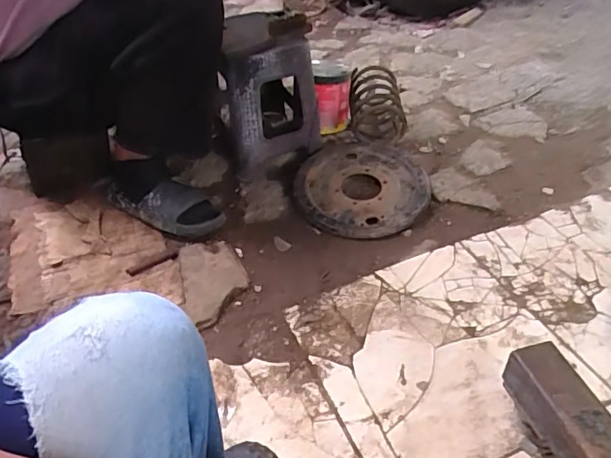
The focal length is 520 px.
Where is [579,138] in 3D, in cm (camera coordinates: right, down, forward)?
(70.6, -23.5, 135.4)

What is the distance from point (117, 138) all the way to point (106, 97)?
110 millimetres

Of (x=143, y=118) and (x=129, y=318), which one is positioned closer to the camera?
(x=129, y=318)

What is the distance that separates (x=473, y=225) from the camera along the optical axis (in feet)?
3.71

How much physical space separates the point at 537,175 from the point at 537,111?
349mm

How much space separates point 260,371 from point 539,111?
1103 millimetres

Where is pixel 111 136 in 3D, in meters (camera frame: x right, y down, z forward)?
(-0.384, -0.183, 1.034)

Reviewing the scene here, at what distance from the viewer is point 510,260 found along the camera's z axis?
1.04 m

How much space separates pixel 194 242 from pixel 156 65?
1.241ft

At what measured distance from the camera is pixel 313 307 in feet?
3.17

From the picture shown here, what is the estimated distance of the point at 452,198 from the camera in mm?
1162

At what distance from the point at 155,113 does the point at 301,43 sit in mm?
334

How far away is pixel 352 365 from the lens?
2.850ft

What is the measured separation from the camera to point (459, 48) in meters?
1.70

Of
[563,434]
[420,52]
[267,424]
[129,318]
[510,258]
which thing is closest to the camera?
[129,318]

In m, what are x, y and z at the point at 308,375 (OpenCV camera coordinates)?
(0.006, 0.240, 0.859)

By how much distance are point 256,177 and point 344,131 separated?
0.31m

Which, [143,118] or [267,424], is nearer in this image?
[267,424]

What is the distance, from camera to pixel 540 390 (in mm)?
631

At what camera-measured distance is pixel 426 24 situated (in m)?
1.88

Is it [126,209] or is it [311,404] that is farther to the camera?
[126,209]

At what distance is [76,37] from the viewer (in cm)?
89.6

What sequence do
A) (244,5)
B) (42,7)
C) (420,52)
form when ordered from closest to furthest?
1. (42,7)
2. (420,52)
3. (244,5)
